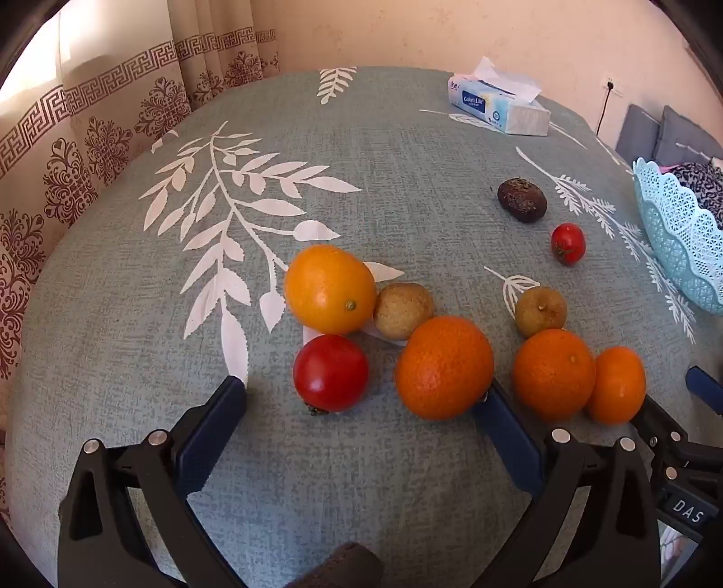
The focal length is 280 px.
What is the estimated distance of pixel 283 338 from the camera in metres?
0.125

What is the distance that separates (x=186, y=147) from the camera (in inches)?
9.92

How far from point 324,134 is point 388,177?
10.5 cm

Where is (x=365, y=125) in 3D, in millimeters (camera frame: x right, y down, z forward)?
(8, -184, 256)

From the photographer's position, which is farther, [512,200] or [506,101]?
[506,101]

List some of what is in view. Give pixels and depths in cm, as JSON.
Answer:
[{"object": "red tomato", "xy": [329, 372], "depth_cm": 9.3}, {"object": "dark wrinkled fruit", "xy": [522, 200], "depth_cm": 16.0}, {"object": "large orange", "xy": [445, 365], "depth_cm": 8.2}, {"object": "small brown fruit", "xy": [403, 311], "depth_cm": 10.8}, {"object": "small tomato", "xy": [569, 244], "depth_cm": 13.6}, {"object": "yellow-orange citrus", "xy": [329, 288], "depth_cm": 10.2}]

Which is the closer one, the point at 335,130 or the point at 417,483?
the point at 417,483

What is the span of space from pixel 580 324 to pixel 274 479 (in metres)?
0.173

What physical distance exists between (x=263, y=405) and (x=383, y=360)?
55 mm

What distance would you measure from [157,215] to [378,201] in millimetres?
183

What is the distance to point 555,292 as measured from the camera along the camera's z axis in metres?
0.109

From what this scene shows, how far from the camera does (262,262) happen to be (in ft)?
0.501

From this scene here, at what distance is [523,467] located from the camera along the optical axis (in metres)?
0.061

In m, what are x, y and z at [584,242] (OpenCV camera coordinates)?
(0.150, -0.037, 0.137)

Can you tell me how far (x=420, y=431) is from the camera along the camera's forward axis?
9.9 centimetres

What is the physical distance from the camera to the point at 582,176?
0.721 ft

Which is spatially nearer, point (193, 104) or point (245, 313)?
point (245, 313)

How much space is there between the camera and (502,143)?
24.0 cm
